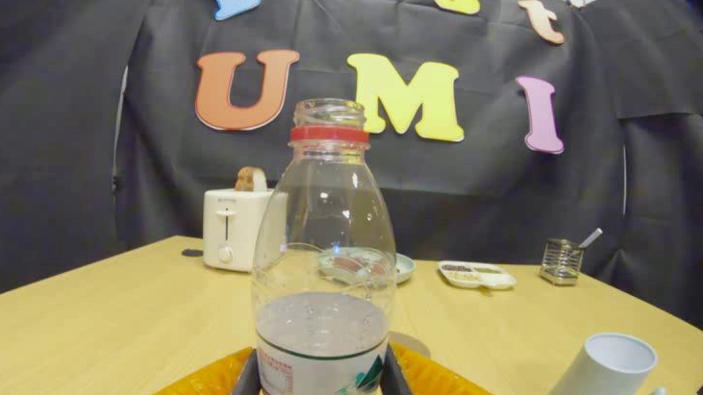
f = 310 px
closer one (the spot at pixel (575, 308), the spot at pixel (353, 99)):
the spot at pixel (575, 308)
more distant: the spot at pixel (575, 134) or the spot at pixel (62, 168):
the spot at pixel (575, 134)
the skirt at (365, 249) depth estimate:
no skirt in view
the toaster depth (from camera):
52.8 centimeters
